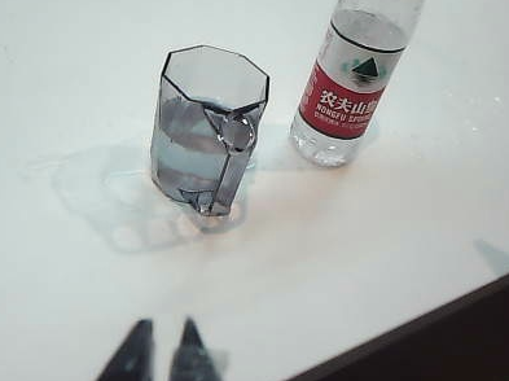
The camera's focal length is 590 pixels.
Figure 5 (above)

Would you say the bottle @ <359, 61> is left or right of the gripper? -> right
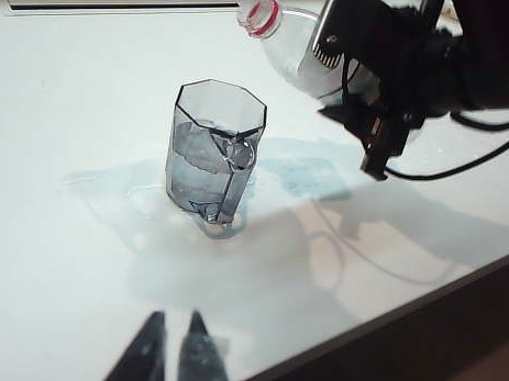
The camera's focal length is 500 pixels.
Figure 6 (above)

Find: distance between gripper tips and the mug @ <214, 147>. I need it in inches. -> 12.1
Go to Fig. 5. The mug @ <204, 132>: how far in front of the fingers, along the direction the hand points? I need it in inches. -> 11.0
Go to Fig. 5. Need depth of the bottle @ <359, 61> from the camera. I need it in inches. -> 18.2
